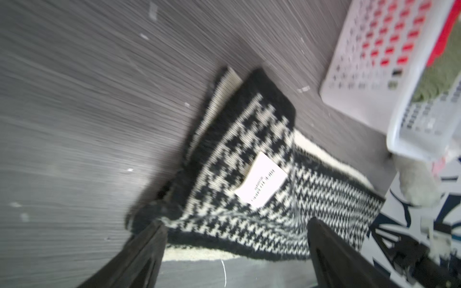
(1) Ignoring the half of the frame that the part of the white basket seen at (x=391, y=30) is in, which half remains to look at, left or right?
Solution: Left
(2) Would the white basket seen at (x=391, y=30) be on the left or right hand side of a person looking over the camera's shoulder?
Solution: Right
